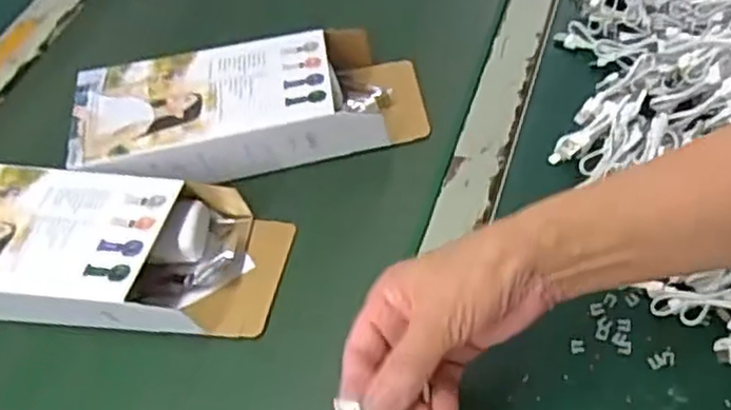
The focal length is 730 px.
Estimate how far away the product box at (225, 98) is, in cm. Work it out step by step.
Endpoints: (67, 145), (418, 82)
Real size ≈ 27.6 cm
Size in pixels = √((418 - 67)² + (145 - 82)²) = 357 px
Depth = focal length · real size / size in pixels = 730 · 27.6 / 357 = 56.4 cm
